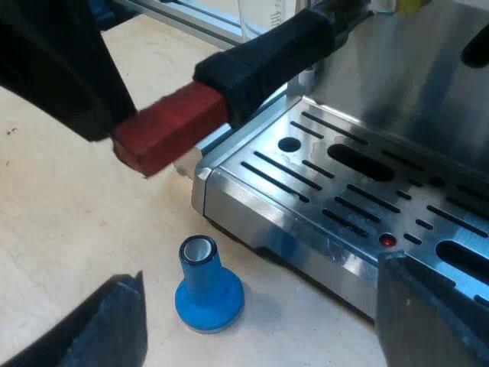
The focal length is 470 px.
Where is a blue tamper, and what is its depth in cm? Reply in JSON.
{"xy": [206, 290], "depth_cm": 31.6}
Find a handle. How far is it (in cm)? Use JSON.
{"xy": [267, 53], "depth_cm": 21.6}
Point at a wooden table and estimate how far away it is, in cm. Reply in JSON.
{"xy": [61, 222], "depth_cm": 41.8}
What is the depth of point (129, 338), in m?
0.102
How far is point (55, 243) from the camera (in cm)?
40.1
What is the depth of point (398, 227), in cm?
31.9
